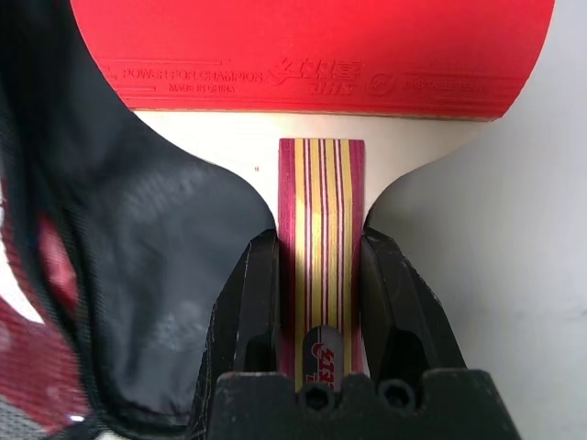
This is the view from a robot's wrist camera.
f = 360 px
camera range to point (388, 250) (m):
0.104
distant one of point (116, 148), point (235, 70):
point (116, 148)
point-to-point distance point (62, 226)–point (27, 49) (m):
0.102
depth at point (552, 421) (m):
0.170
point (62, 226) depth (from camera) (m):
0.187
